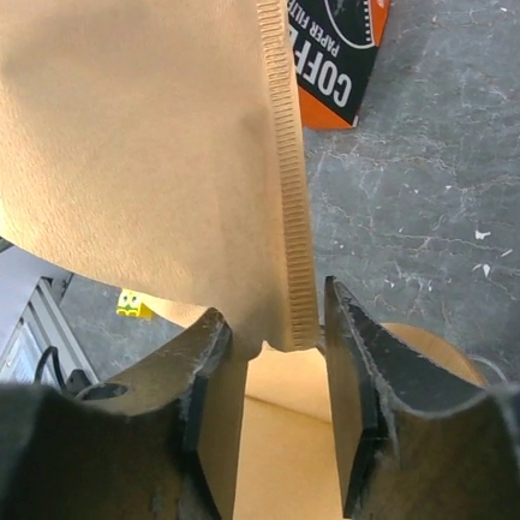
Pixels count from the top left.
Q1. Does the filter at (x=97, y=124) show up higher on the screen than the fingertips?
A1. Yes.

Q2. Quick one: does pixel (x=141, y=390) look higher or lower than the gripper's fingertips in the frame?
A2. Pixel (x=141, y=390) is lower in the frame.

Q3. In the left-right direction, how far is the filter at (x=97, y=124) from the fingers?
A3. 2.0 inches left to line up with the filter at (x=97, y=124).

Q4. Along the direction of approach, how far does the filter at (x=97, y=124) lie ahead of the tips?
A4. Estimated 1.1 inches.

